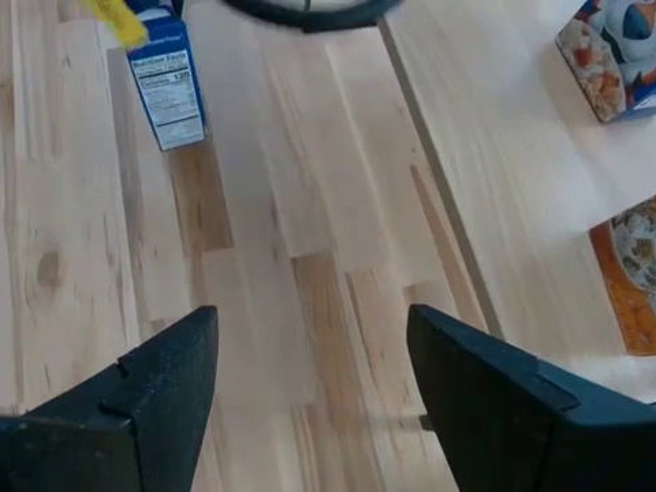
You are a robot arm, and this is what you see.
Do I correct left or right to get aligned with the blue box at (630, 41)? Right
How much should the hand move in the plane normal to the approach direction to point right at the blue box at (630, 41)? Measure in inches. Right by 7.5 inches / up by 3.0 inches
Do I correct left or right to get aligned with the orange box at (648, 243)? Right
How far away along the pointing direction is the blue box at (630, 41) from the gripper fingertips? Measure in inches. 7.0 inches
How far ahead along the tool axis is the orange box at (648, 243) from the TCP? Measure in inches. 4.1 inches
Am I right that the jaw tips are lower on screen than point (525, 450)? No
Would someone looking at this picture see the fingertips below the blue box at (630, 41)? Yes
